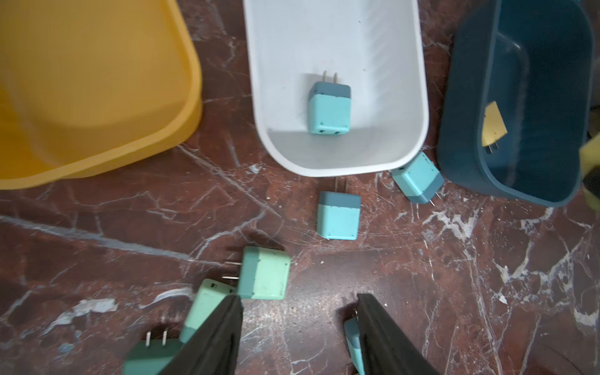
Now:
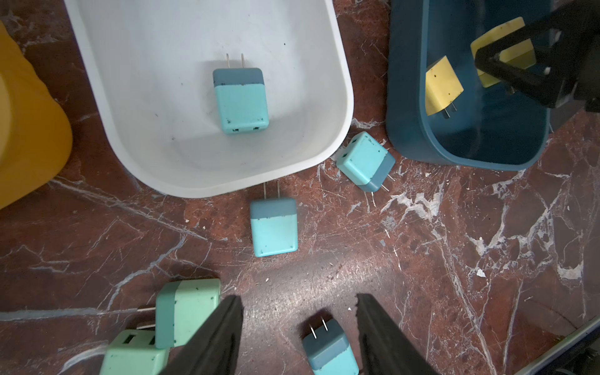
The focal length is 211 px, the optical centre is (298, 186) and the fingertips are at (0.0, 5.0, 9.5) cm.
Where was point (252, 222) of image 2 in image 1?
[324, 208]
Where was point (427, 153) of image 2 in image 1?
[474, 178]
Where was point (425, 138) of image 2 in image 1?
[476, 165]
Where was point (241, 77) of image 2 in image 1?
[336, 91]
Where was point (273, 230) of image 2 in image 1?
[340, 218]
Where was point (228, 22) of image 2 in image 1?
[326, 46]
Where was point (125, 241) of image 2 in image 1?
[219, 204]
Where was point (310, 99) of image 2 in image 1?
[382, 117]
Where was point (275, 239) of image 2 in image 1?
[341, 226]
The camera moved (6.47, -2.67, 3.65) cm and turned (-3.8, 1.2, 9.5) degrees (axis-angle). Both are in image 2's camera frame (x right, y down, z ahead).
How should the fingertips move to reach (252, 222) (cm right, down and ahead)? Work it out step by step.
In image 1: (324, 208)
Lens distortion: small
Corrected for the turn = (324, 208) rotated by (3.8, -1.2, -9.5) degrees = (322, 190)
Disparity in x = 322 - 252 = 70 px
Pixels from centre = 322 - 298 = 24 px
Depth = (focal length * move right - pixels from centre * move ahead) / disparity = (211 * 6.47 - 24 * 3.65) / 70 = (1365.17 - 87.6) / 70 = 1277.57 / 70 = 18.3 cm
Right of the camera ~ -4.1 cm
Down from the camera ~ 2.9 cm
Offset = (right, down, depth) - fingertips = (-4.1, 2.9, 18.3) - (0.0, 5.0, 9.5) = (-4.1, -2.1, 8.8) cm
Between the fingers? no
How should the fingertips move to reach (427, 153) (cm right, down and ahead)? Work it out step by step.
In image 1: (474, 178)
Lens distortion: small
Corrected for the turn = (474, 178) rotated by (3.8, -1.2, -9.5) degrees = (463, 136)
Disparity in x = 463 - 427 = 36 px
Pixels from centre = 463 - 298 = 165 px
Depth = (focal length * move right - pixels from centre * move ahead) / disparity = (211 * 6.47 - 165 * 3.65) / 36 = (1365.17 - 602.25) / 36 = 762.92 / 36 = 21.2 cm
Right of the camera ~ 12.9 cm
Down from the camera ~ -3.1 cm
Offset = (right, down, depth) - fingertips = (12.9, -3.1, 21.2) - (0.0, 5.0, 9.5) = (12.9, -8.1, 11.7) cm
Between the fingers? no
